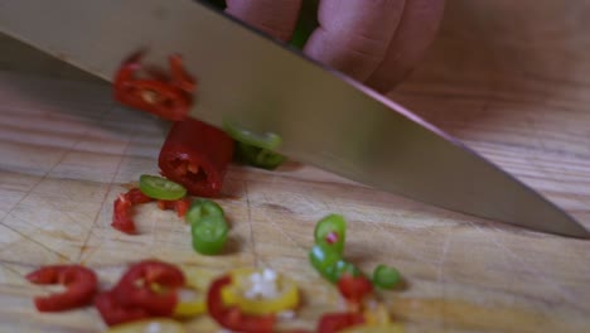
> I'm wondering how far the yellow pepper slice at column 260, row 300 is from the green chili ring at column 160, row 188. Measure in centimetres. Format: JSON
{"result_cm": 4.4}
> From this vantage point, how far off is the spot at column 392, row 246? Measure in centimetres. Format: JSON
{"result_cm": 26.1}
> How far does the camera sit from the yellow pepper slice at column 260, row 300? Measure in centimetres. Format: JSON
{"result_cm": 23.6}
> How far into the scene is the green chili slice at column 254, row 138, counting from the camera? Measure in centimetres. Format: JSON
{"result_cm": 26.5}
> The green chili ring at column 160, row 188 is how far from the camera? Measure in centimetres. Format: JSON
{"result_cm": 26.6}
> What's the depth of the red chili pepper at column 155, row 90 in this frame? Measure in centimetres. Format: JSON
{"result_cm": 25.7}
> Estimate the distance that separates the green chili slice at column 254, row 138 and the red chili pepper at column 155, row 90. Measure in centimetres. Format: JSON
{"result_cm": 2.5}
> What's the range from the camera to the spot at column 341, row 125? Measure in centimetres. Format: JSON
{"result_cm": 25.9}
